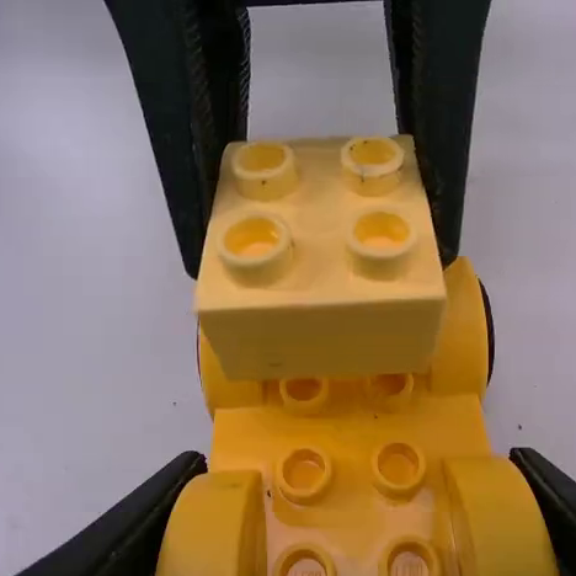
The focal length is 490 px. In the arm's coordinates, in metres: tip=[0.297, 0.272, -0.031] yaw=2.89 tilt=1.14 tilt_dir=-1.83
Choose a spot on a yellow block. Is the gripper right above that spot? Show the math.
Yellow block: pixel (321, 280)
Where the gripper would land: (363, 477)
Gap right in the picture ≈ -0.006 m
Gap up in the picture ≈ 0.011 m
Picture right, in the arm's axes = (cos(yaw), sin(yaw)) = (cos(2.89), sin(2.89)) = (-0.969, 0.249)
Picture up, in the arm's axes = (-sin(yaw), cos(yaw)) = (-0.249, -0.969)
Move = gap right × picture right + gap up × picture up = -0.006 × (-0.969, 0.249) + 0.011 × (-0.249, -0.969) = (0.003, -0.012) m
New position = tip + move = (0.297, 0.272) + (0.003, -0.012) = (0.300, 0.260) m
Distance to move = √(0.003² + (-0.012)²) = 0.012 m
Lined up (within 0.02 m)? 0.012 < 0.02, so yes
